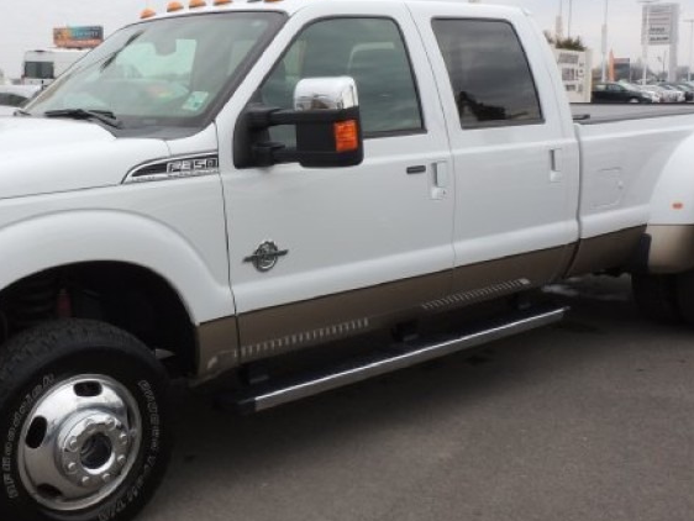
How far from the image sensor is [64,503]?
10.3 feet

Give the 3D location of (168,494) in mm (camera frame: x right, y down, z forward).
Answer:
(-714, 933, 3659)

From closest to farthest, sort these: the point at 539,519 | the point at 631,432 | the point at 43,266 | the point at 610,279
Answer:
1. the point at 43,266
2. the point at 539,519
3. the point at 631,432
4. the point at 610,279

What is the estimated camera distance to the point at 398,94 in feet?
13.8

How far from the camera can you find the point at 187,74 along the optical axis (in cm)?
377

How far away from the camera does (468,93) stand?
4.53 meters

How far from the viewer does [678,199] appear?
564 cm

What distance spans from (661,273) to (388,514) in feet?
9.57

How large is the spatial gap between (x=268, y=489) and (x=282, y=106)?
1.55 m

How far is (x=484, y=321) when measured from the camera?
4913 millimetres

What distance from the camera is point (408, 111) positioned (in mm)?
4206

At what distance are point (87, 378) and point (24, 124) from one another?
3.74 feet

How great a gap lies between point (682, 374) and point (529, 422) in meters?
1.24

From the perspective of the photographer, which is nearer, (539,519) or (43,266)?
(43,266)

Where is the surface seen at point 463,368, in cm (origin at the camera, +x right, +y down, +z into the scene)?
(65, 61, 537)

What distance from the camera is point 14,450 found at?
2934mm

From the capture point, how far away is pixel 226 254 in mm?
3478

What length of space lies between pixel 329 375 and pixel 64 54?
3515cm

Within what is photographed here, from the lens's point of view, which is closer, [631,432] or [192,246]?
[192,246]

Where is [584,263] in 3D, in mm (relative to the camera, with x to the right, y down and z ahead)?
(1309, 10, 5326)

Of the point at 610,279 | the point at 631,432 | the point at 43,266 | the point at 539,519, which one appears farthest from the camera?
the point at 610,279

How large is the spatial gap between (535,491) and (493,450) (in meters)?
0.43

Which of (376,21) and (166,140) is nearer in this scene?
(166,140)
